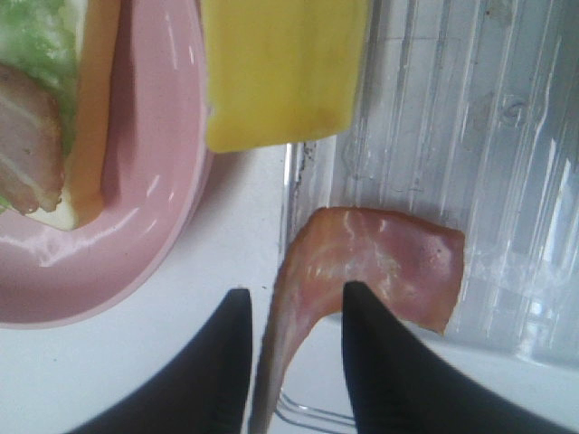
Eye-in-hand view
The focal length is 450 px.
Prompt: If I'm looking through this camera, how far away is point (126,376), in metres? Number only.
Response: 0.219

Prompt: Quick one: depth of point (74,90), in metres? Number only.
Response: 0.150

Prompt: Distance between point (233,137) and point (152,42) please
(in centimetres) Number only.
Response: 8.4

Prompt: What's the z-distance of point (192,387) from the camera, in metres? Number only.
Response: 0.074

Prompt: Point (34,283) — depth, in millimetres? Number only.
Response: 199

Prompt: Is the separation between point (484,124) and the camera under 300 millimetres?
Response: yes

